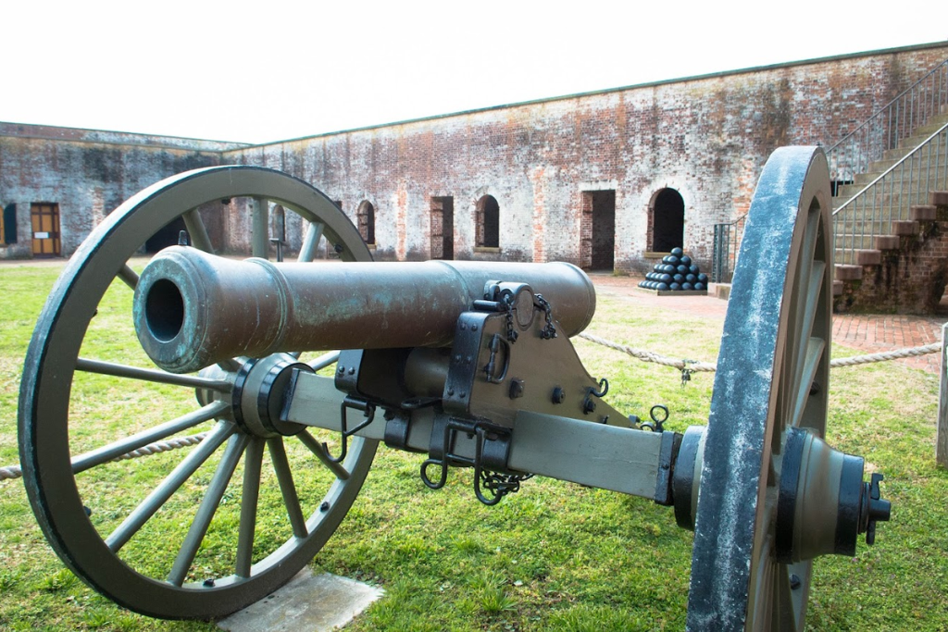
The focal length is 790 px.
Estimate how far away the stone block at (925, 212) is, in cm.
1058.6
